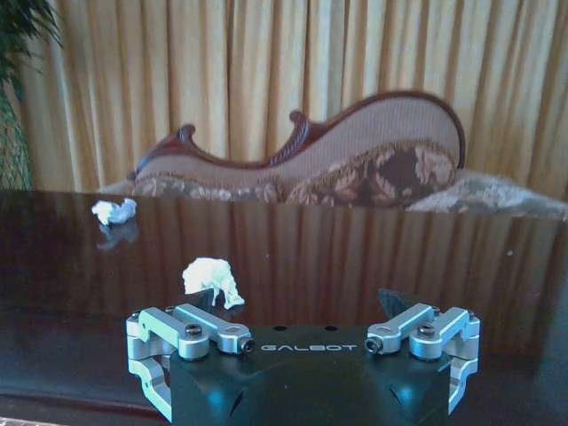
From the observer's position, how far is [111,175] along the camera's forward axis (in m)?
2.455

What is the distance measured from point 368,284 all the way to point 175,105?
226.8 centimetres

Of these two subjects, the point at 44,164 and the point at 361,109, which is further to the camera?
the point at 44,164

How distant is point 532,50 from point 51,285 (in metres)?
2.577

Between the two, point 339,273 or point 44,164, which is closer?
point 339,273

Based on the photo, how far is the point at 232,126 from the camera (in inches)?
90.42

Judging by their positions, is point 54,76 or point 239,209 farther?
point 54,76

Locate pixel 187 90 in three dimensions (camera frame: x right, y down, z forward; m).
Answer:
(-0.602, -0.817, 2.268)

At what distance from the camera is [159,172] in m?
1.664

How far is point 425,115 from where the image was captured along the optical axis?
160.3cm

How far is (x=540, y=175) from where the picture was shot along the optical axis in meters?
2.171

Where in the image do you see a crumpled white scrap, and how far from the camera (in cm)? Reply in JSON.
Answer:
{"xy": [214, 280], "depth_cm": 28.5}

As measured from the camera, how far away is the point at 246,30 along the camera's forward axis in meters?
2.140

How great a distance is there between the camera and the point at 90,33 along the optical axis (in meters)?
2.214

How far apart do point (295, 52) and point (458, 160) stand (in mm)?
1144

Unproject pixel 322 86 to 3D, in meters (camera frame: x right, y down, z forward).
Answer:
(0.262, -0.781, 2.112)

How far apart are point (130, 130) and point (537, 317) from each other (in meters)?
2.526

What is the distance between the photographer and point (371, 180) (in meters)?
1.461
